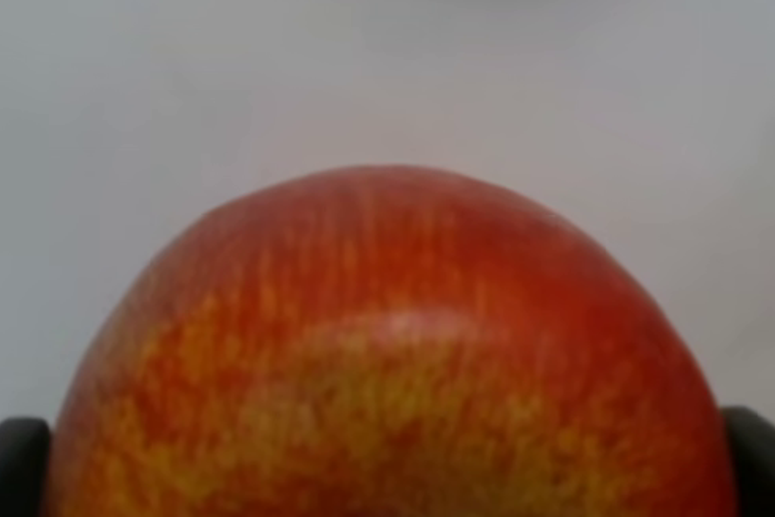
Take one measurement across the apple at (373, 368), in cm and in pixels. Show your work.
Physical size ≈ 6.3 cm
Edge pixels: (81, 368), (695, 368)
Size in pixels = 695 - 81 = 614 px
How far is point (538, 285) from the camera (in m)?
0.092
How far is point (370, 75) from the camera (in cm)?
14.5
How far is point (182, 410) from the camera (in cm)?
8.6
